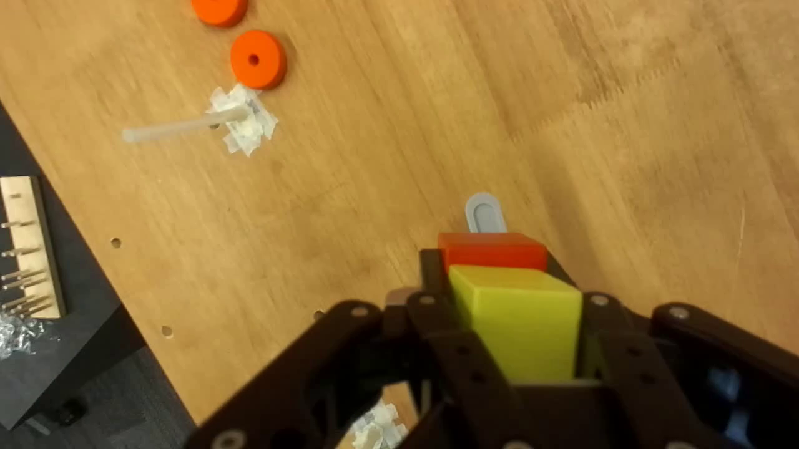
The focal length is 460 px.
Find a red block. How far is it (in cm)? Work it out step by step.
Position in the image: (493, 251)
Opposite edges: (441, 253), (547, 250)
Apparent size = √((547 − 441)² + (253 − 250)²) = 106 px
True size ≈ 3.6 cm
Depth = focal length × true size / apparent size = 460 × 3.6 / 106 = 15.6 cm
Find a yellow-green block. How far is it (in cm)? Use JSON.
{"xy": [530, 325], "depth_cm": 11.7}
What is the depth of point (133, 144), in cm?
33.7
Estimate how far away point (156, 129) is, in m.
0.241
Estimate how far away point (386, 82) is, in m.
0.295
